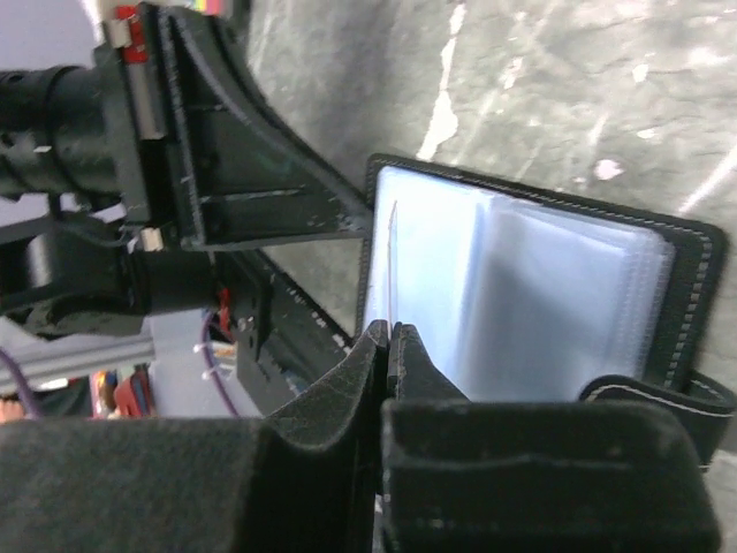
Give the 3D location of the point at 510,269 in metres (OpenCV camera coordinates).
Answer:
(0.054, -0.003, 0.184)

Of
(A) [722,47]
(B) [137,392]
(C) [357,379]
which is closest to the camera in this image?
(C) [357,379]

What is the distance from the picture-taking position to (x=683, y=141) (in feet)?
0.429

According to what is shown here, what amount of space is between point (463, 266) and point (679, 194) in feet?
0.289

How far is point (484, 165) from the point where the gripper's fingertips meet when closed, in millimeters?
85

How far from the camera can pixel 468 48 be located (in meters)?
0.193

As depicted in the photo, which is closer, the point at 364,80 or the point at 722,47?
the point at 722,47

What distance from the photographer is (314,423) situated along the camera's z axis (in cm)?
7.7

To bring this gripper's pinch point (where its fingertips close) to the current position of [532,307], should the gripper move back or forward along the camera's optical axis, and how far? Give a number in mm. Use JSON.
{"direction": "forward", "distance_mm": 28}

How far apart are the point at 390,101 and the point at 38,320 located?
28.0 cm

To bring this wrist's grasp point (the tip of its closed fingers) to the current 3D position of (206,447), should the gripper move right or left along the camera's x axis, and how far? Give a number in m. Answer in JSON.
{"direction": "left", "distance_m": 0.019}

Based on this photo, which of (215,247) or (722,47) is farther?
(215,247)

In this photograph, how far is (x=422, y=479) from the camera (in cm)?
3.1

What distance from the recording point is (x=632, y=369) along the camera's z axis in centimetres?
14.9

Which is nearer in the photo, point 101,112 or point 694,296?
point 694,296

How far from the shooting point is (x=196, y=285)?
416mm

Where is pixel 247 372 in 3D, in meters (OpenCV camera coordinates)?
(-0.100, 0.080, 0.426)

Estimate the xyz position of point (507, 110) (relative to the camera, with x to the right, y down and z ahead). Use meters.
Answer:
(0.052, -0.062, 0.181)

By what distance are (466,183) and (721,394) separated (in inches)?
4.46

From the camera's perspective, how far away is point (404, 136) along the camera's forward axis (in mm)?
232

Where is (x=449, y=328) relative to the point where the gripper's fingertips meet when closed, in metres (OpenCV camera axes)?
(0.027, 0.005, 0.065)

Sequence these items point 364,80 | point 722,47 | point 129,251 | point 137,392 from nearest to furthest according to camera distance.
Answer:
point 722,47
point 364,80
point 129,251
point 137,392

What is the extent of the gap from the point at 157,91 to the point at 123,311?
0.216m

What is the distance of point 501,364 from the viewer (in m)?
0.192

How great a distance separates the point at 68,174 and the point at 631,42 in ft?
0.756

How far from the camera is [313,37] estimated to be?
0.289m

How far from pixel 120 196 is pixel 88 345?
565 mm
